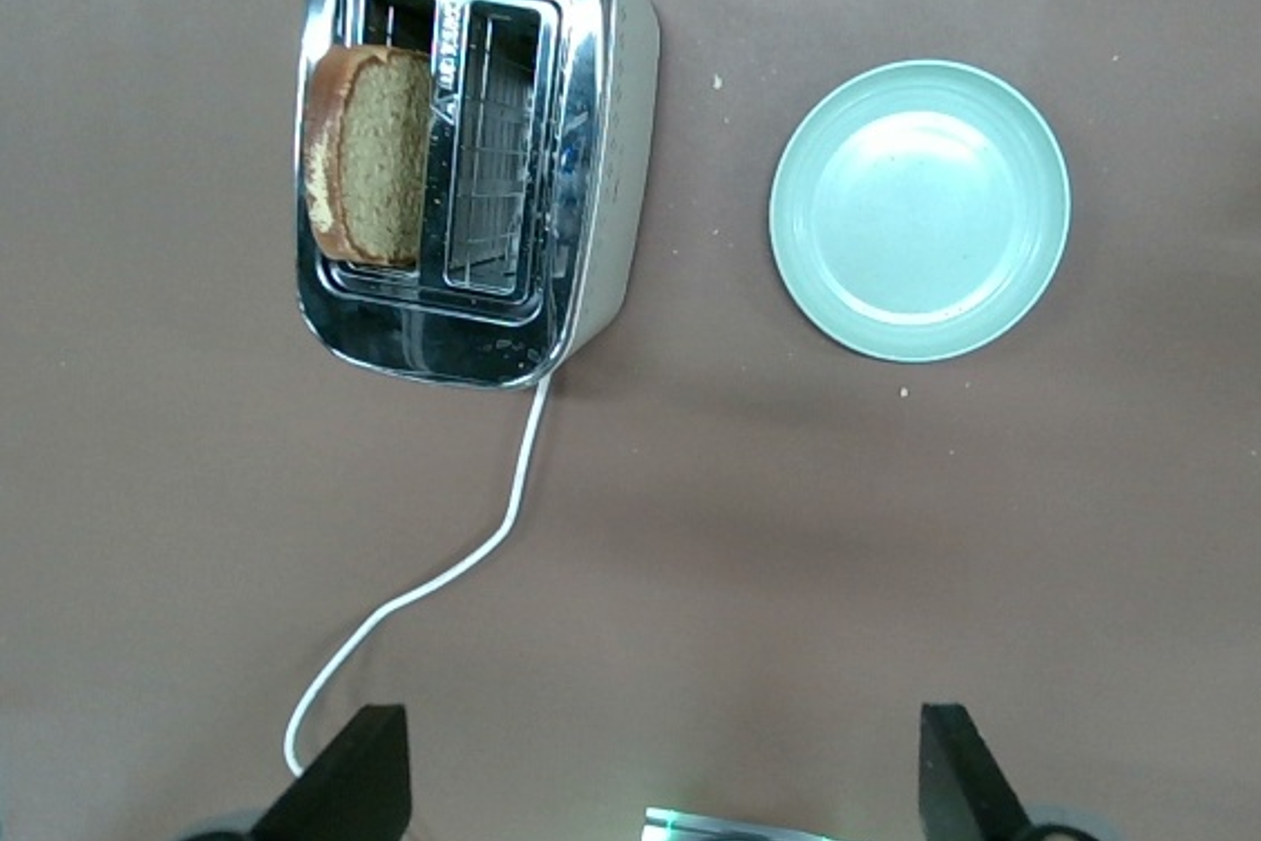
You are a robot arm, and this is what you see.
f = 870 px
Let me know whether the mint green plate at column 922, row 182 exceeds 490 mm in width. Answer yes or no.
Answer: no
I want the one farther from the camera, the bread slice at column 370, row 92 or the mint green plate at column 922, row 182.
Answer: mint green plate
